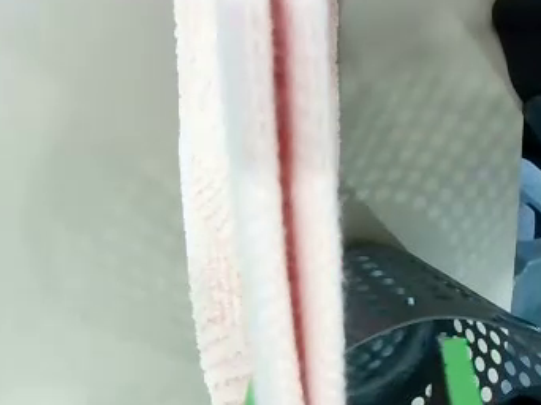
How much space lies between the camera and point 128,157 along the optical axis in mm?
474

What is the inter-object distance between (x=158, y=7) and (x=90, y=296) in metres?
0.260

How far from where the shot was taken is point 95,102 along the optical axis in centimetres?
45.5

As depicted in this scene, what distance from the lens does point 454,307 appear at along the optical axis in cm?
33.8

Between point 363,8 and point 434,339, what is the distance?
33.4 cm

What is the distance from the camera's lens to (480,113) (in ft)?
1.686

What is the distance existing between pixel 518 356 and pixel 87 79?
421 millimetres

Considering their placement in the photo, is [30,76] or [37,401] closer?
[30,76]

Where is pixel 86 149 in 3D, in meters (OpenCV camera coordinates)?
(-0.155, -0.044, 0.465)

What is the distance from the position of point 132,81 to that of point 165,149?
0.064 m

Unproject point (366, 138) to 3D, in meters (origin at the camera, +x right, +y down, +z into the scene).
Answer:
(0.084, -0.057, 0.504)

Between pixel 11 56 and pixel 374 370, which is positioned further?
pixel 374 370

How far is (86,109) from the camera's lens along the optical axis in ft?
1.495

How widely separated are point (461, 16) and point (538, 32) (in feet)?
0.242

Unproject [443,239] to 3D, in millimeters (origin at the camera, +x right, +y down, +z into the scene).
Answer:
(170, 37, 548)

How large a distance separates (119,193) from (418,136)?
27.1cm

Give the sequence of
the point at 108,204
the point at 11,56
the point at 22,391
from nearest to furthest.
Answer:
the point at 11,56
the point at 108,204
the point at 22,391

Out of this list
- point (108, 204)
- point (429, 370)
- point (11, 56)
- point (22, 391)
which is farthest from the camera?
point (429, 370)

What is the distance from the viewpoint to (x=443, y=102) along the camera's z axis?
19.89 inches

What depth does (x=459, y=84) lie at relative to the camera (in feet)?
1.648

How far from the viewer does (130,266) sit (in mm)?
503

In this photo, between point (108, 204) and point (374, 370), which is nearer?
point (108, 204)

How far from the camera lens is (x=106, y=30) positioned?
1.442 ft
